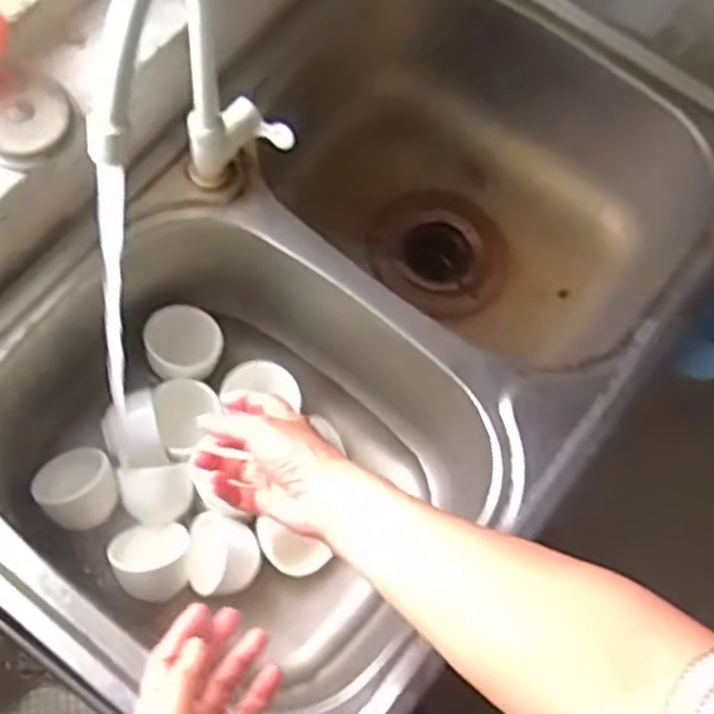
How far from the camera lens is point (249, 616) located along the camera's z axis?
0.763m

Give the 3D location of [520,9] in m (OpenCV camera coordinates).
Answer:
(0.160, -0.346, 0.893)

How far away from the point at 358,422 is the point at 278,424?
1.030 feet

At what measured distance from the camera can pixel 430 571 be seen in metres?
0.418

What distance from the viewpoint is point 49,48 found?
657 mm

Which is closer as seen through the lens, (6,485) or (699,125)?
(6,485)

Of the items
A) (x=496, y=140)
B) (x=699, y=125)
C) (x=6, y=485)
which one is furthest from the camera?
(x=496, y=140)

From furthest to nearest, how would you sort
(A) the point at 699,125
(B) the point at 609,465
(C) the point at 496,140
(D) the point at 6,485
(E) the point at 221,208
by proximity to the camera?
1. (B) the point at 609,465
2. (C) the point at 496,140
3. (A) the point at 699,125
4. (E) the point at 221,208
5. (D) the point at 6,485

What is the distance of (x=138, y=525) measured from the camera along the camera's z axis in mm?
738

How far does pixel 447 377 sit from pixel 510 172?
0.366 metres

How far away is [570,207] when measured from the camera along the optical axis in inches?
38.19

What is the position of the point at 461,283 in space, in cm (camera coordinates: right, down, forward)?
(11.5, -7.7, 95.2)

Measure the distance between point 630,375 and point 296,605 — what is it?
0.374 m

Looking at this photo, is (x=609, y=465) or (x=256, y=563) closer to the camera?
(x=256, y=563)

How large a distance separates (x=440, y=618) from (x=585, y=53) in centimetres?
67.0

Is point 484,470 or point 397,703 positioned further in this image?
point 484,470

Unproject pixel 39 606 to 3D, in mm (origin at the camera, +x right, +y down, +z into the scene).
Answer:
(-244, 192, 556)

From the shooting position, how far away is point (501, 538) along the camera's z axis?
1.341ft

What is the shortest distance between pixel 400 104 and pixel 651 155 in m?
0.277

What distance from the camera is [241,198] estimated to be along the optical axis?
0.752m

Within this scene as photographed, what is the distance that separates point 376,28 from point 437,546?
0.680 meters

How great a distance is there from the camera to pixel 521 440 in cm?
67.9

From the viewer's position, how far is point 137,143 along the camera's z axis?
72.5cm
